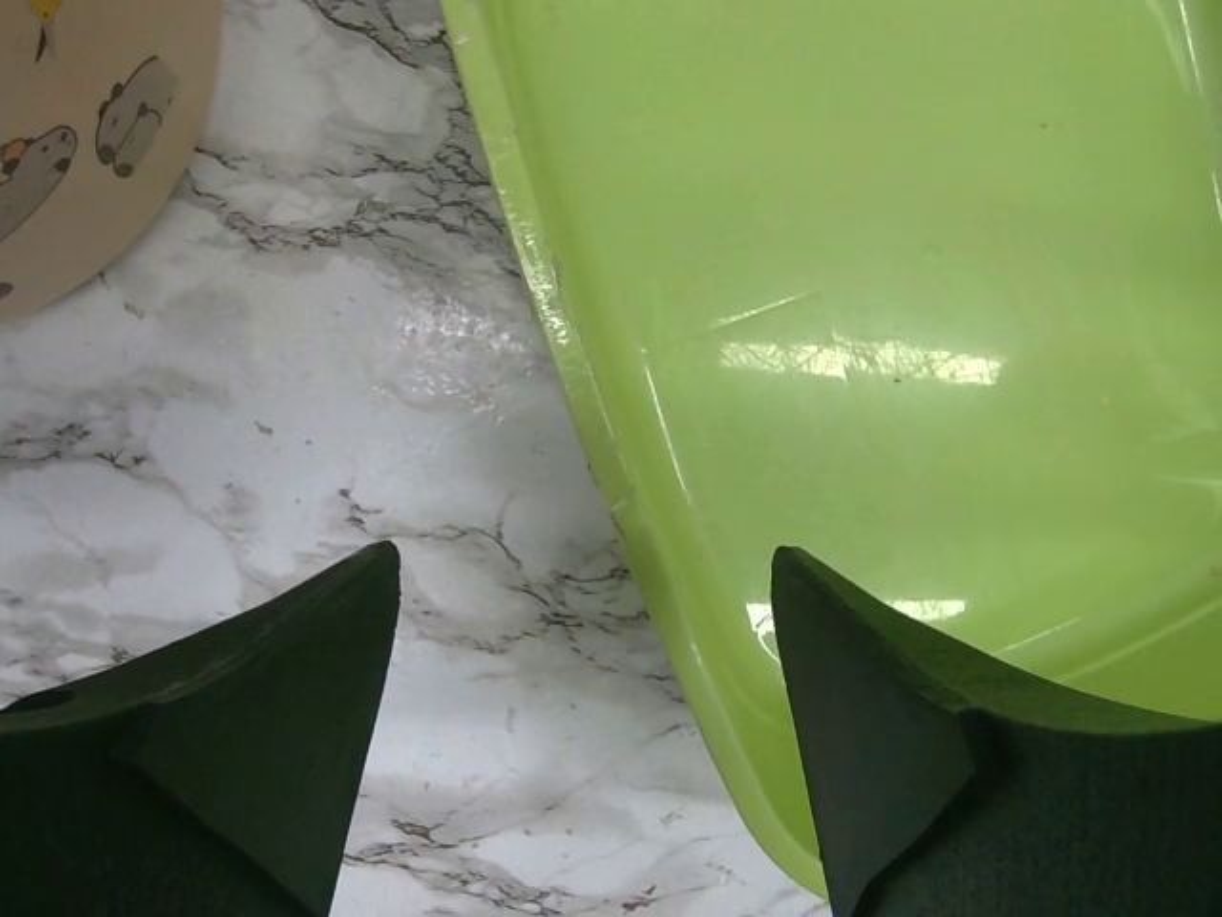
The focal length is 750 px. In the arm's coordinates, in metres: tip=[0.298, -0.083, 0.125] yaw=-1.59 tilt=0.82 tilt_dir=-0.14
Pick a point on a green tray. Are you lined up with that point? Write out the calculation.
Green tray: at (871, 262)
Where the gripper would land, going straight down: (555, 501)
Gap right in the image ≈ 0.112 m
Gap up in the image ≈ 0.084 m
Image right, in the arm's axes = (cos(yaw), sin(yaw)) = (cos(-1.59), sin(-1.59)) = (-0.019, -1.000)
Image up, in the arm's axes = (-sin(yaw), cos(yaw)) = (1.000, -0.019)
Move = gap right * image right + gap up * image up = 0.112 * (-0.019, -1.000) + 0.084 * (1.000, -0.019) = (0.082, -0.114) m
New position = tip + move = (0.298, -0.083) + (0.082, -0.114) = (0.380, -0.197) m
Distance to move = sqrt(0.082^2 + (-0.114)^2) = 0.140 m
Lined up (within 0.02 m)? 0.140 >= 0.02, so no
